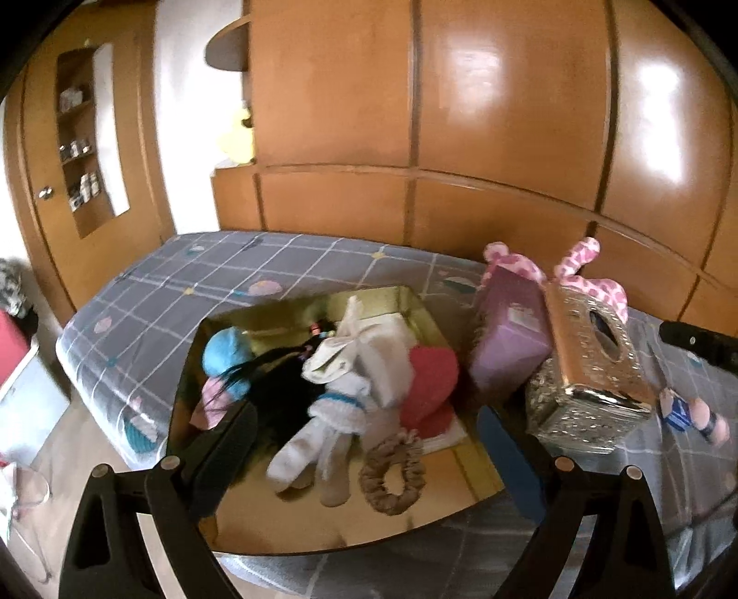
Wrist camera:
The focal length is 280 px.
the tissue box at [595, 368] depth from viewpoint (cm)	17.5
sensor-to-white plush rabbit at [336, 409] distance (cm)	21.9
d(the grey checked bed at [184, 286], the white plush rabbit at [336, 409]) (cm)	44.9
